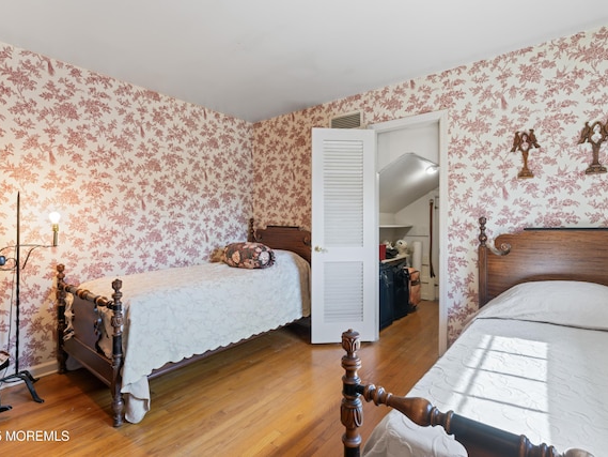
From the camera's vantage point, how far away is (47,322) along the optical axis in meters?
2.58

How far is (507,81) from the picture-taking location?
2.48 meters

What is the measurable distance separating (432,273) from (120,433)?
14.5ft

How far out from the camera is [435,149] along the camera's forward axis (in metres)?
2.97

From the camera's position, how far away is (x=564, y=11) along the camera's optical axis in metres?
2.01

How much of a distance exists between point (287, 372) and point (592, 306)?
6.76 feet

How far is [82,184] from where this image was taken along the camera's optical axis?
273 centimetres

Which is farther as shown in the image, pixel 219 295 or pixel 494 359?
pixel 219 295

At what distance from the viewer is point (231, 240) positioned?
3.99 meters

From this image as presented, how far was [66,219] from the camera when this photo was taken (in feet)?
8.69

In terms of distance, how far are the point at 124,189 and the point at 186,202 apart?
25.4 inches

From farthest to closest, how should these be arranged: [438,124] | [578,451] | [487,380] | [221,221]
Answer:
[221,221]
[438,124]
[487,380]
[578,451]

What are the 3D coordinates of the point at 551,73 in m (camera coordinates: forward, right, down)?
(2.31, 1.81, -1.13)

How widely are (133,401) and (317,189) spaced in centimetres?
221

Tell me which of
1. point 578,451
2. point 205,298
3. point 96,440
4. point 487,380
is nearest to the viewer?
point 578,451

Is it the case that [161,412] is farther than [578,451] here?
Yes

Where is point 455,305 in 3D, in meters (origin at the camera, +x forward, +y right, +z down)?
(2.72, 1.31, 0.66)

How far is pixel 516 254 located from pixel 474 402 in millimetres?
1685

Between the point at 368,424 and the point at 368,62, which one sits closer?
the point at 368,424

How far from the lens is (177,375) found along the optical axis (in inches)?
101

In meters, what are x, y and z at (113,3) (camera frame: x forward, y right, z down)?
(1.92, -1.16, -1.37)

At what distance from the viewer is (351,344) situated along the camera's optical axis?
103cm

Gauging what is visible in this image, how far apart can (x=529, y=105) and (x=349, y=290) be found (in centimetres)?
213
